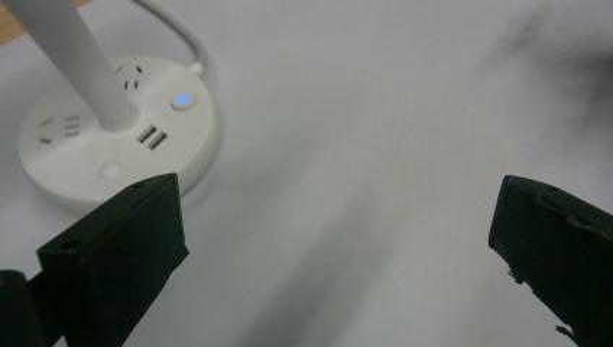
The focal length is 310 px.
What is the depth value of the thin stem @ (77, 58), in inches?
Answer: Approximately 5.8 inches
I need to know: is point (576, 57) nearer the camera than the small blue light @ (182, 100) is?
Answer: No
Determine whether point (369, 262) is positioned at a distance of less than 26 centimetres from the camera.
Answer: Yes
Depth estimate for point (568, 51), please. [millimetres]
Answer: Approximately 308 millimetres
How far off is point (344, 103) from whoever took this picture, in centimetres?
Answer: Approximately 25.5 centimetres
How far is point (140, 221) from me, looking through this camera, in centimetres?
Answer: Approximately 7.1 centimetres
